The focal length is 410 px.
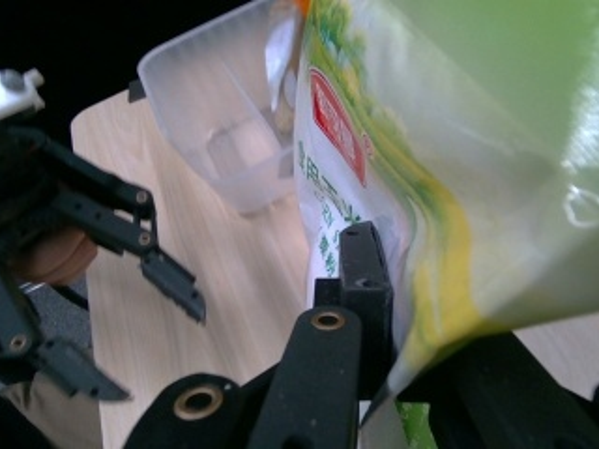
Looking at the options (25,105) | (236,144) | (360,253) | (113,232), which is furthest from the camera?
(236,144)

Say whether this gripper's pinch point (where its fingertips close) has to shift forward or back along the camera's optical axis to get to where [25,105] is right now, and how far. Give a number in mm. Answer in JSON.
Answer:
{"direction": "forward", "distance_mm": 66}

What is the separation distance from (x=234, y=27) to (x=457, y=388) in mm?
370

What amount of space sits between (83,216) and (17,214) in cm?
2.7

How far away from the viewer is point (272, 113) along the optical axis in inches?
16.20

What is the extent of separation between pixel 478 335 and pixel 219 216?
303 millimetres

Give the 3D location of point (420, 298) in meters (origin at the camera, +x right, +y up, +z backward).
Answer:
(0.021, -0.013, -0.070)

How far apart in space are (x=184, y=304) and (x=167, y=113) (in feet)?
0.639

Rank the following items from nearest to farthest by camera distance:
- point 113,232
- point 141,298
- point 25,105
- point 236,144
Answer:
point 25,105
point 113,232
point 141,298
point 236,144

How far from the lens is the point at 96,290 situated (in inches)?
13.25

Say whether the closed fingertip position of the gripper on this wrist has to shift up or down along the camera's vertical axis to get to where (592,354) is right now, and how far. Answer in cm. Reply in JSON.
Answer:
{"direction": "down", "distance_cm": 6.4}

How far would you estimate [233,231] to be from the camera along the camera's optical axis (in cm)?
33.4

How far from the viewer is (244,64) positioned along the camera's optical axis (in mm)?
385

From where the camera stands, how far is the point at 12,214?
0.197 meters

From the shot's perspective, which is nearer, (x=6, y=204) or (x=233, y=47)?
(x=6, y=204)

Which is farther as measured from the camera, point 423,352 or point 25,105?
point 25,105

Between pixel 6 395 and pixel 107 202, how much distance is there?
309mm

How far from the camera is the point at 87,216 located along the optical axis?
0.202 metres

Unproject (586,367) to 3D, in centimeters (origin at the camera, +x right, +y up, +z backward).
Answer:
(15.2, -7.6, -20.2)

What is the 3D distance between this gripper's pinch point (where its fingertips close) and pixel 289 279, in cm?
18.4

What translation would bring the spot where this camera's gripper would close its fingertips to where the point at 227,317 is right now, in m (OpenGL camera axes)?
(-0.068, -0.058, -0.176)

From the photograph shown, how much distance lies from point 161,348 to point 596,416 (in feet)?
0.910

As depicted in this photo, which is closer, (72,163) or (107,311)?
(72,163)

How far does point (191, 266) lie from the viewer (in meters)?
0.324

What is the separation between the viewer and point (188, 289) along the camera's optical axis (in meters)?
0.196

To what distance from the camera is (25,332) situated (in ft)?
0.572

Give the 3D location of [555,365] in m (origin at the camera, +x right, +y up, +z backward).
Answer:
(0.138, -0.077, -0.207)
